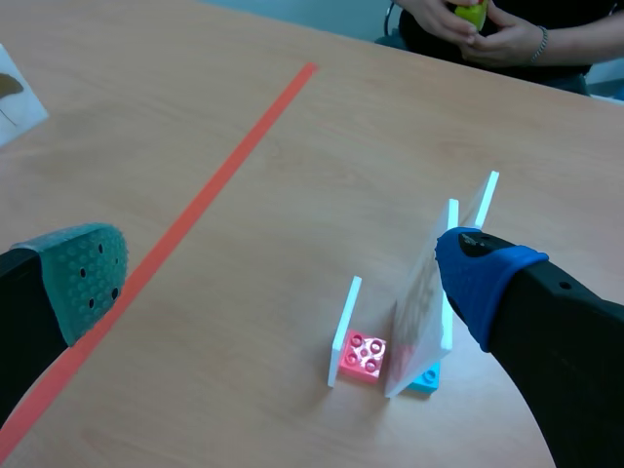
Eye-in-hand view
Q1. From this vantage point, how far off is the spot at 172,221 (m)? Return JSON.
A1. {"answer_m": 0.404}

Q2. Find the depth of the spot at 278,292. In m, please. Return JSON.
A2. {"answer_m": 0.360}

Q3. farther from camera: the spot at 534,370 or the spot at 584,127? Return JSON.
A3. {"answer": "spot at 584,127"}

